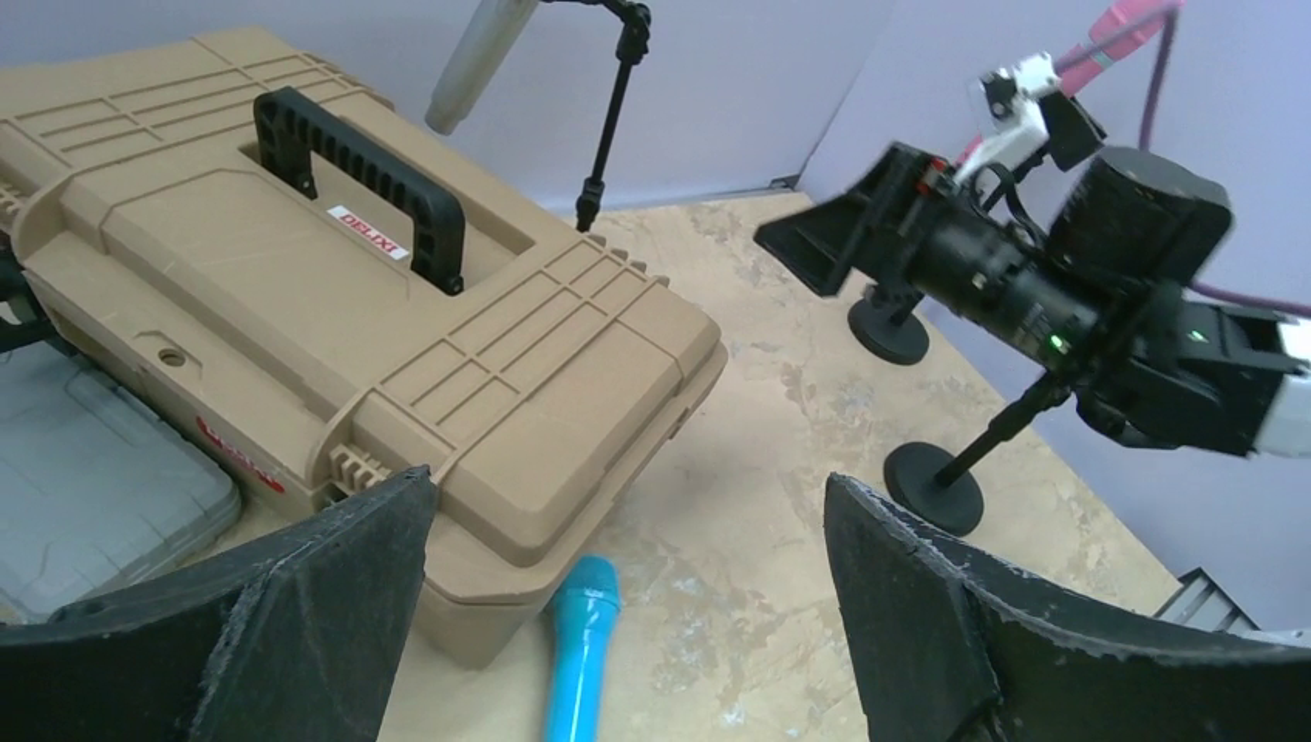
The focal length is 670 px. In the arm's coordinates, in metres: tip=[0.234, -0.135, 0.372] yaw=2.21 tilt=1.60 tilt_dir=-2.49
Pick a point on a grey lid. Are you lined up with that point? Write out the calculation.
Grey lid: pixel (91, 478)
Spot straight below the gripper: below the picture
Gap right in the picture ≈ -0.272 m
Gap up in the picture ≈ 0.149 m
Picture right, in the arm's axes = (cos(yaw), sin(yaw)) = (cos(2.21), sin(2.21)) = (-0.597, 0.803)
Picture up, in the arm's axes = (-sin(yaw), cos(yaw)) = (-0.803, -0.597)
Move = gap right × picture right + gap up × picture up = -0.272 × (-0.597, 0.803) + 0.149 × (-0.803, -0.597) = (0.043, -0.307) m
Target = tip + move = (0.234, -0.135) + (0.043, -0.307) = (0.277, -0.442) m
Length of the move = √(0.043² + (-0.307)²) = 0.310 m
Lined up (within 0.02 m)? 0.310 ≥ 0.02, so no
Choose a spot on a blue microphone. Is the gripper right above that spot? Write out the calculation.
Blue microphone: pixel (583, 650)
Spot straight below the gripper: below the picture
Gap right in the picture ≈ 0.046 m
Gap up in the picture ≈ 0.088 m
Picture right, in the arm's axes = (cos(yaw), sin(yaw)) = (cos(2.21), sin(2.21)) = (-0.597, 0.803)
Picture up, in the arm's axes = (-sin(yaw), cos(yaw)) = (-0.803, -0.597)
Move = gap right × picture right + gap up × picture up = 0.046 × (-0.597, 0.803) + 0.088 × (-0.803, -0.597) = (-0.098, -0.016) m
Target = tip + move = (0.234, -0.135) + (-0.098, -0.016) = (0.136, -0.151) m
Length of the move = √((-0.098)² + (-0.016)²) = 0.099 m
Lined up (within 0.02 m)? 0.099 ≥ 0.02, so no
